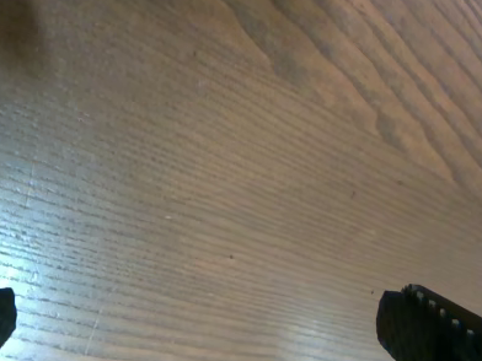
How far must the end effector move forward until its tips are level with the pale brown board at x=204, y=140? It's 0.101 m.
